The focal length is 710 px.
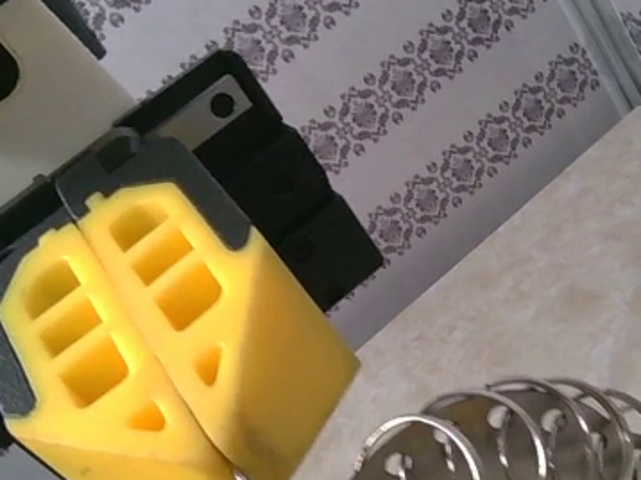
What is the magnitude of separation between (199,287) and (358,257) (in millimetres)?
72

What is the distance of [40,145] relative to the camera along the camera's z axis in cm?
16.5

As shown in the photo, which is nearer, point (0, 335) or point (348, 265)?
point (0, 335)

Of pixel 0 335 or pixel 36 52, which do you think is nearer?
pixel 0 335

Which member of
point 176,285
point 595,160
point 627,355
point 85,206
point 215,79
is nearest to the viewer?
point 176,285

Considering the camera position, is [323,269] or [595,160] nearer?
[323,269]

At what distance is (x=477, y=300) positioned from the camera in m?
0.755

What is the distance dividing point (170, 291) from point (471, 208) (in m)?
0.808

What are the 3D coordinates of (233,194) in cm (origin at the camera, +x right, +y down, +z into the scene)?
(-2.1, -1.1, 17.3)

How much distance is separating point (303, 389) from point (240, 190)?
0.073m

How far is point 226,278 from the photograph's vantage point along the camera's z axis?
0.378 feet

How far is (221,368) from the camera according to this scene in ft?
0.344

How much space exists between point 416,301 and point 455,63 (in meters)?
0.291

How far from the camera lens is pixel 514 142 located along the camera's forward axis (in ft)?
2.915

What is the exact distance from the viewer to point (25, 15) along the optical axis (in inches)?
5.79

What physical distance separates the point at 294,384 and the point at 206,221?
0.109 ft

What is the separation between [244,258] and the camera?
0.382ft

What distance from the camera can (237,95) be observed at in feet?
0.571

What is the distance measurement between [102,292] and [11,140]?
0.057m

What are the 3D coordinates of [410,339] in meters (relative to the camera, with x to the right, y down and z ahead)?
(0.102, 0.111, 0.781)

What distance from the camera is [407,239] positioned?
87.1cm

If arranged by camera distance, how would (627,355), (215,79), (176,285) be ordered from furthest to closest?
(627,355) > (215,79) > (176,285)

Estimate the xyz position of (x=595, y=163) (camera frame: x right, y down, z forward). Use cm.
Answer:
(32.7, -9.1, 81.7)
